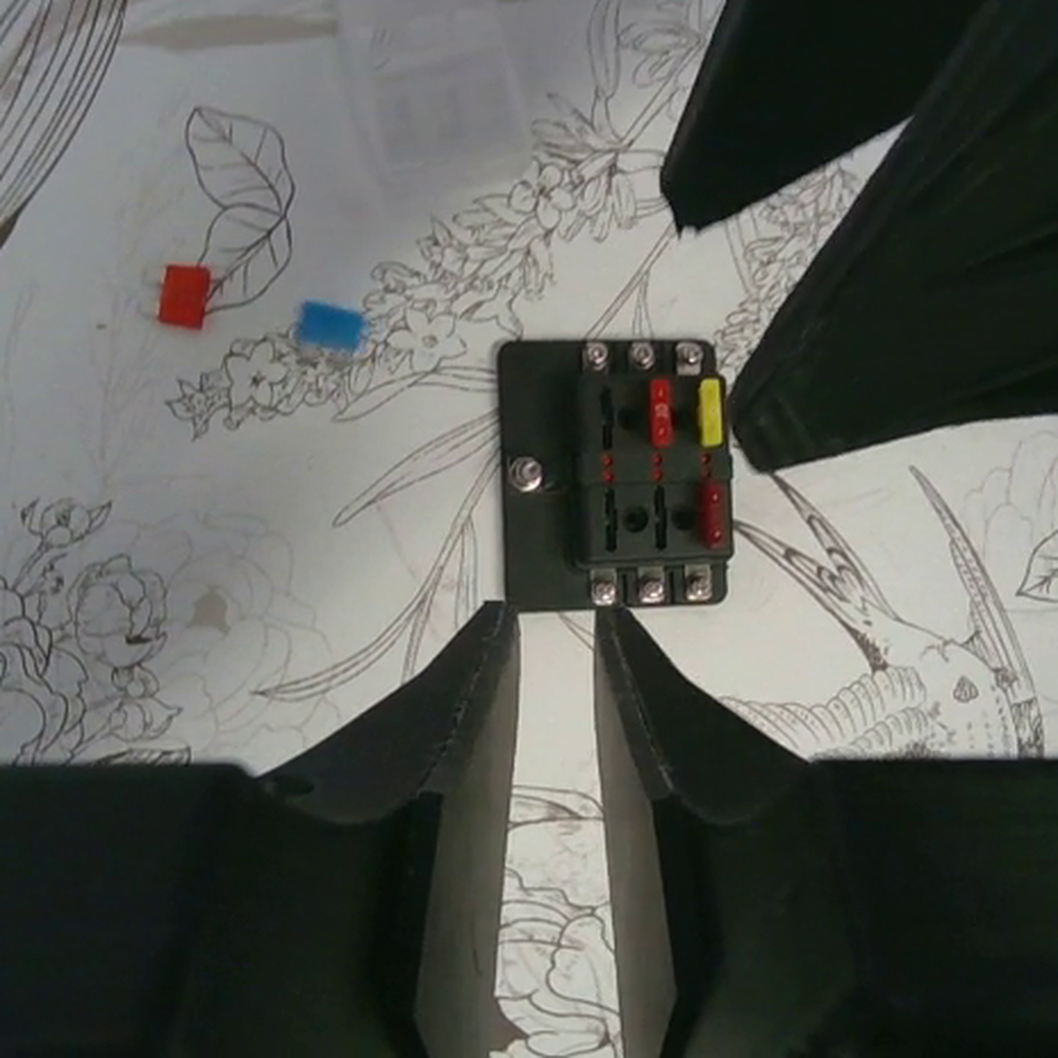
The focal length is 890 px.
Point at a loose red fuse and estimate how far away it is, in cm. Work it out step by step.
Position in the image: (180, 296)
Endpoints: (183, 326), (188, 265)
Apparent size = sqrt((188 - 183)**2 + (326 - 265)**2) = 61 px
Actual size ~ 1.9 cm
Depth = focal length * actual size / apparent size = 890 * 1.9 / 61 = 27.7 cm
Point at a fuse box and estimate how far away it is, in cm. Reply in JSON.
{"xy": [613, 478], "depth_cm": 26.5}
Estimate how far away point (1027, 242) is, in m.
0.10
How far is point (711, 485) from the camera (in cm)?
26.3
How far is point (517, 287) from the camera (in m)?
0.28
